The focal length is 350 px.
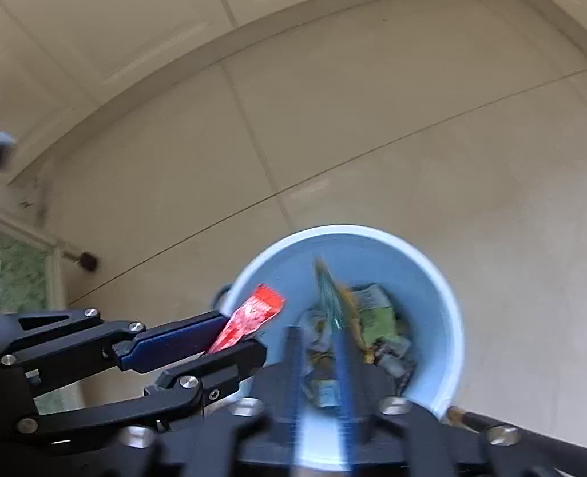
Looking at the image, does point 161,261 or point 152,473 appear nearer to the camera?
point 152,473

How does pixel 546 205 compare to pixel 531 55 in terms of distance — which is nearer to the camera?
pixel 546 205

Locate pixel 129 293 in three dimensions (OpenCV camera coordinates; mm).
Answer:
(-355, 115, 698)

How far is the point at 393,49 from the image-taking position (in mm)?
766

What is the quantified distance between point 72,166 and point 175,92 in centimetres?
37.3

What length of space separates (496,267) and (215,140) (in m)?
0.644

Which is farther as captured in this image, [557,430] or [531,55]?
[531,55]

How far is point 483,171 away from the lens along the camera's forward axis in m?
0.615

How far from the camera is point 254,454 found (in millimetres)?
69

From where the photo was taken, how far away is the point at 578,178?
0.557 metres

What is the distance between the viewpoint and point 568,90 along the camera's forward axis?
0.628 m

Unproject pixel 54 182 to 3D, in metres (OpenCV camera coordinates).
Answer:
(-0.717, -0.172, 0.873)

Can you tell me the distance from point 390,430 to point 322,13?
3.365 ft

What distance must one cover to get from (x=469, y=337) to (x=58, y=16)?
3.464ft

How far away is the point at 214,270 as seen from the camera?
2.200 ft

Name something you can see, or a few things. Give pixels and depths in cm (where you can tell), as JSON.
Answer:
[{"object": "tiled floor", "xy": [433, 108], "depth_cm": 68.5}, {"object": "pale blue bin", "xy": [439, 291]}, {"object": "red wrapper", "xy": [250, 314]}]

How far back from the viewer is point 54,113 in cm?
75.2

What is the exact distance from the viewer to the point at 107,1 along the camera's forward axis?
0.573 metres
